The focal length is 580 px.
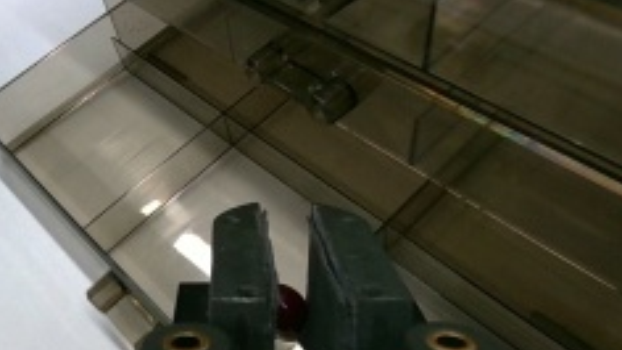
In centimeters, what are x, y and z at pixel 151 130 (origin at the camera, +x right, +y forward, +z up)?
(-6.5, 22.9, 1.8)

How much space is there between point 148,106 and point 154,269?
0.263 feet

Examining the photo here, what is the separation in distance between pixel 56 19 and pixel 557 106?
0.26m

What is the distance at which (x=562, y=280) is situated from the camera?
0.17m

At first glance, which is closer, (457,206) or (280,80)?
(280,80)

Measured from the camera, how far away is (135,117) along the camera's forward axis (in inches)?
9.22

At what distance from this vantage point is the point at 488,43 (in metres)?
0.12

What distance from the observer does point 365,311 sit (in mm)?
73

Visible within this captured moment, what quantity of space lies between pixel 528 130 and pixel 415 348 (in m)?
0.07

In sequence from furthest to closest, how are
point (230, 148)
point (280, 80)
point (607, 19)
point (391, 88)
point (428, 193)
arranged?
1. point (230, 148)
2. point (428, 193)
3. point (280, 80)
4. point (391, 88)
5. point (607, 19)

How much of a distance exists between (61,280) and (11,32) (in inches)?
6.37

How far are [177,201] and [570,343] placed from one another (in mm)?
131

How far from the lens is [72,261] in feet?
0.64

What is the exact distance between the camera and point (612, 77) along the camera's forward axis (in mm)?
105

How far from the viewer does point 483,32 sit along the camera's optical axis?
4.65 inches

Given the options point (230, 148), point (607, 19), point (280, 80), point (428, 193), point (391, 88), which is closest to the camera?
point (607, 19)

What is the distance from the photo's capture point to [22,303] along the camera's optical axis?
18.4 cm

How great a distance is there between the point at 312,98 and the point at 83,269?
0.10 meters

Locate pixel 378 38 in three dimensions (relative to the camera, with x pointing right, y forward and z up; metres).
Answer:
(0.015, 0.138, 0.032)

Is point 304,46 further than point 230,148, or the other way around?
point 230,148

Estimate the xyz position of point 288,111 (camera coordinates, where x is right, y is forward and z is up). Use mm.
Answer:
(-8, 197, 21)

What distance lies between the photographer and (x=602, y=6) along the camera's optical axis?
0.10 meters
